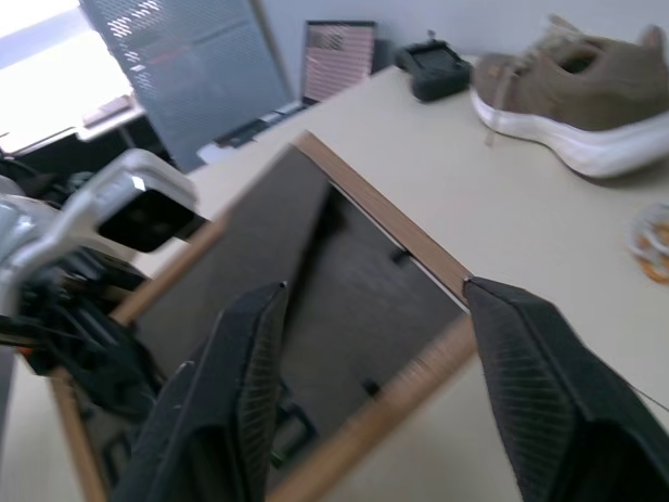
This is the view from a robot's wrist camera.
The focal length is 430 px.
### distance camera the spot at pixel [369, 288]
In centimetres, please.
Maybe 15.8 centimetres.

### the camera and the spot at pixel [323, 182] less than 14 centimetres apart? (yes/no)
No.

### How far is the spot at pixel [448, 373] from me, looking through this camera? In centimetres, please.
That's 13.5 centimetres.

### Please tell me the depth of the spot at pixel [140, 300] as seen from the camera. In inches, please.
I'd estimate 7.9 inches.

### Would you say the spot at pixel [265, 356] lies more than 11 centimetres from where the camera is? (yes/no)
No.

